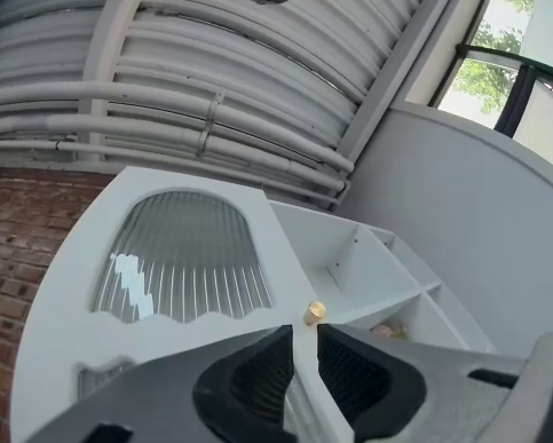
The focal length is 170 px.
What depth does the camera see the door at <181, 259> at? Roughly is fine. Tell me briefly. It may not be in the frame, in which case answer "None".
19 cm from the camera.

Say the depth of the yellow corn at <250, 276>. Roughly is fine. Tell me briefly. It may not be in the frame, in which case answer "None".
None

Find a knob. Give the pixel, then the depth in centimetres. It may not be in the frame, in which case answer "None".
<314, 313>, 16 cm

